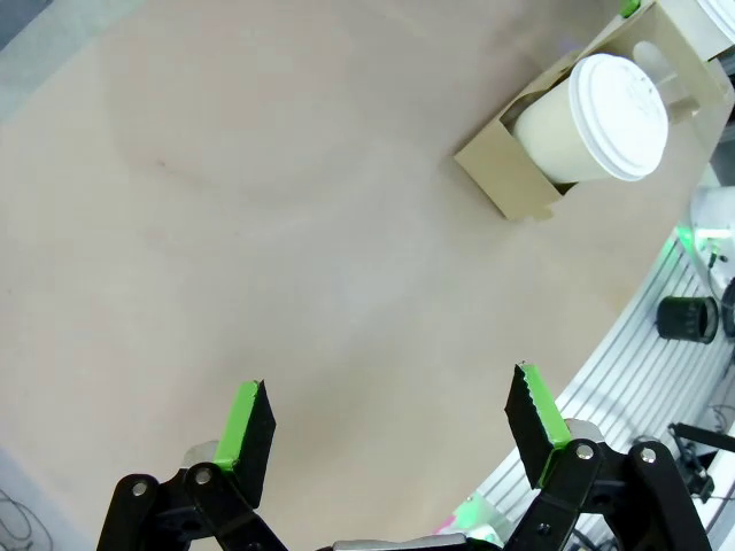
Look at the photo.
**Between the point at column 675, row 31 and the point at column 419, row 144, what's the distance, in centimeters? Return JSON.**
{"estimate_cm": 25.2}

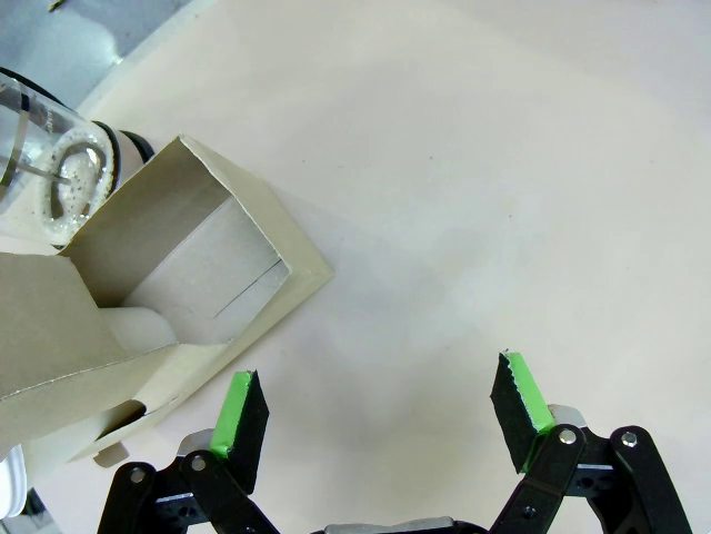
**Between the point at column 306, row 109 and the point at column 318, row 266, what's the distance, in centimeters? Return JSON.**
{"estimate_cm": 11.2}

